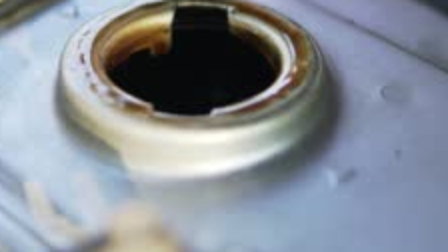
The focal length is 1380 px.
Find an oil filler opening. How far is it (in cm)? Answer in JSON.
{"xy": [193, 85], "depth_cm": 25.9}
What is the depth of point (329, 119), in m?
0.24
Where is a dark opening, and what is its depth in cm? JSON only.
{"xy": [197, 67], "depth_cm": 26.0}
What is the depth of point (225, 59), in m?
0.26
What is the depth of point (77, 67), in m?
0.24
